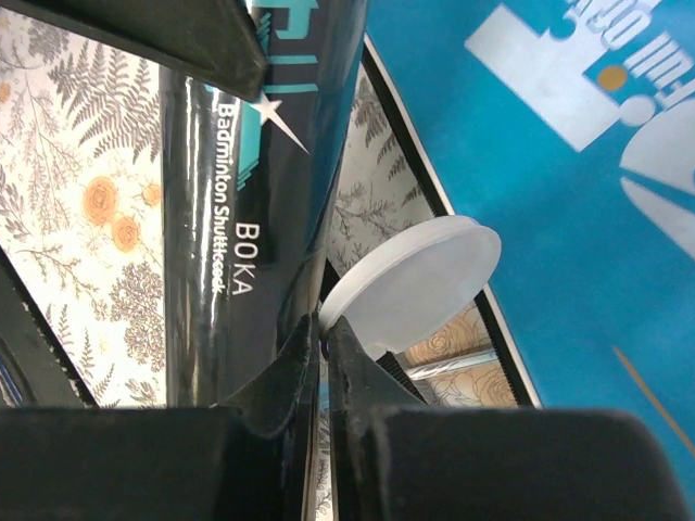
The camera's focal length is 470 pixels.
- Give me the depth of the surface at x=374, y=36. Reply in plain English.
- It's about 10.1 inches away.
- Is the surface at x=456, y=323 or the surface at x=230, y=122 the nearer one? Reply in plain English.
- Pretty sure it's the surface at x=230, y=122.
- which is deeper the surface at x=580, y=103 or the surface at x=323, y=28
Reply in plain English.
- The surface at x=580, y=103 is more distant.
- Is the surface at x=193, y=165 less than 10 inches away from where the picture was taken? Write 1 for yes and 0 for no.
- 1
